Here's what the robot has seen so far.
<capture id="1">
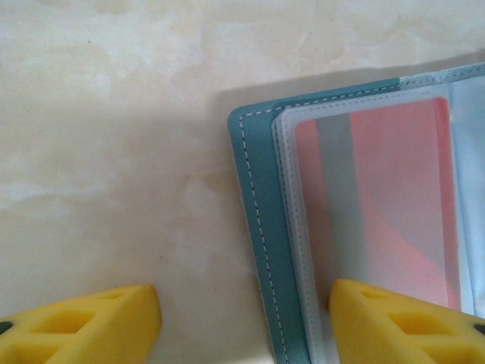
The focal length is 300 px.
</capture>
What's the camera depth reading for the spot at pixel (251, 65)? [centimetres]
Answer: 9.4cm
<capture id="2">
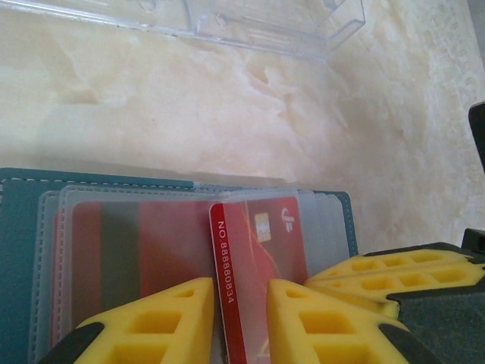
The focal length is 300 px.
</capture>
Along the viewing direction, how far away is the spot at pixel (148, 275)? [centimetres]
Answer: 9.7cm
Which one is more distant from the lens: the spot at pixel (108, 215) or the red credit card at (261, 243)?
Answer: the red credit card at (261, 243)
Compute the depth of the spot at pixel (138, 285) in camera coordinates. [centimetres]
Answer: 9.4cm
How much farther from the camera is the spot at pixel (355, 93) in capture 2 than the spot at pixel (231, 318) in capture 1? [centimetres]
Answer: 11.2cm
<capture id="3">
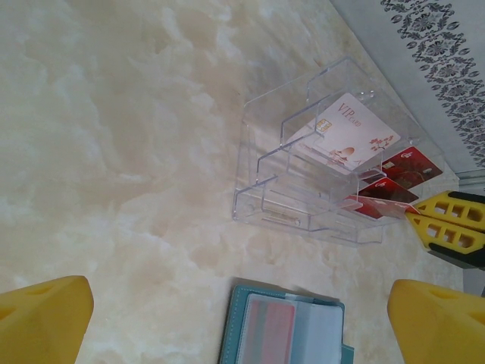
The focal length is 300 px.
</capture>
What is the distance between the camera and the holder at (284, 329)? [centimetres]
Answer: 24.7cm
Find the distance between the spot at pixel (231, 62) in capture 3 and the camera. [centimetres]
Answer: 25.7cm
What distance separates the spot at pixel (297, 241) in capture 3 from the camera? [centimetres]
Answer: 28.6cm
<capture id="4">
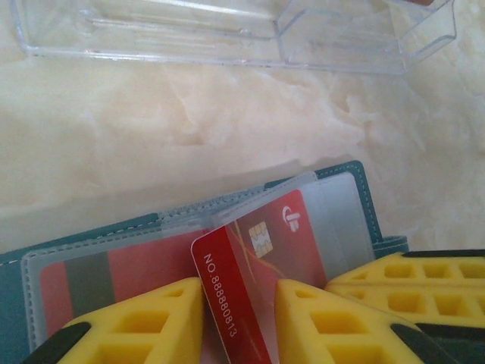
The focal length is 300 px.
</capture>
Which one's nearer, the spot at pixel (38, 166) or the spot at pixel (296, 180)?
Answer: the spot at pixel (38, 166)
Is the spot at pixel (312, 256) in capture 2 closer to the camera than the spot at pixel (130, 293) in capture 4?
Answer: no
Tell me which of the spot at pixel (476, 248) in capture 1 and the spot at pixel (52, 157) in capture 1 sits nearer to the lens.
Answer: the spot at pixel (52, 157) in capture 1
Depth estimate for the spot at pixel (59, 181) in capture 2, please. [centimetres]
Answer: 8.7cm
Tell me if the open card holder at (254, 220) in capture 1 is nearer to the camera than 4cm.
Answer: no
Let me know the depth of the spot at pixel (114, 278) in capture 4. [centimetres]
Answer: 8.7cm
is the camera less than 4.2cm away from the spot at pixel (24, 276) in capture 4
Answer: no
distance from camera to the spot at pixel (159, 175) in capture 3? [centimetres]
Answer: 19.9cm
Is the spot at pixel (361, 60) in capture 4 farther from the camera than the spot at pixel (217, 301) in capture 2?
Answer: yes
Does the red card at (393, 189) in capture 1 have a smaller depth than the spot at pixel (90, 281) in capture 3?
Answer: yes
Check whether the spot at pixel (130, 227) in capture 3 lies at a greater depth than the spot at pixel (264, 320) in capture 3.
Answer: no
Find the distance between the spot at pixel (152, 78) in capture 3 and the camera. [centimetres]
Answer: 20.4cm
